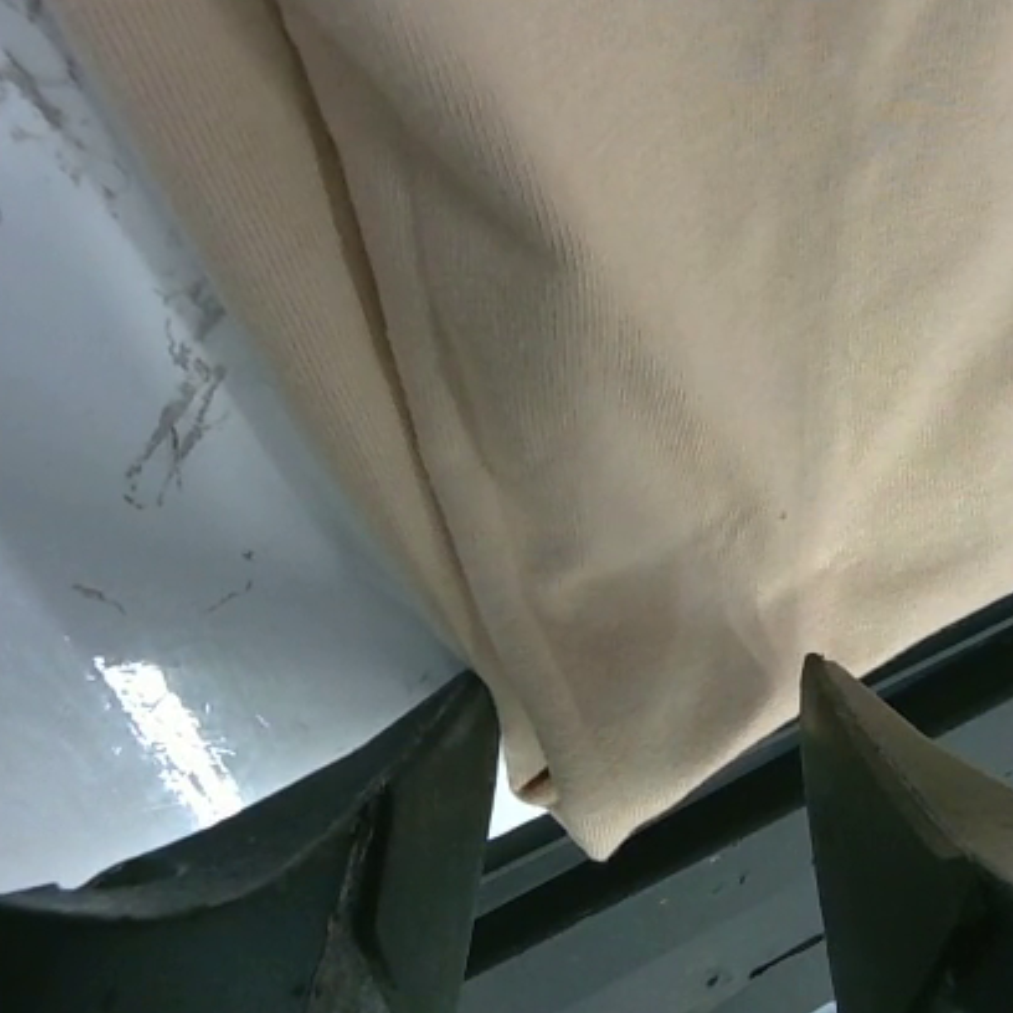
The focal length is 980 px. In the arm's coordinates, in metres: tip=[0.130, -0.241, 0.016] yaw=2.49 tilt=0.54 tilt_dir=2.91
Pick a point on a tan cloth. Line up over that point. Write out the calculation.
Tan cloth: at (728, 316)
Going straight down, the gripper lands at: (641, 683)
Offset right in the picture ≈ 0.015 m
Offset up in the picture ≈ 0.055 m
Picture right, in the arm's axes = (cos(yaw), sin(yaw)) = (cos(2.49), sin(2.49)) = (-0.795, 0.606)
Picture up, in the arm's axes = (-sin(yaw), cos(yaw)) = (-0.606, -0.795)
Move = offset right × picture right + offset up × picture up = 0.015 × (-0.795, 0.606) + 0.055 × (-0.606, -0.795) = (-0.045, -0.035) m
New position = tip + move = (0.130, -0.241) + (-0.045, -0.035) = (0.085, -0.276) m
Distance to move = √((-0.045)² + (-0.035)²) = 0.057 m
Lined up before the move (within 0.02 m)? 0.057 ≥ 0.02, so no
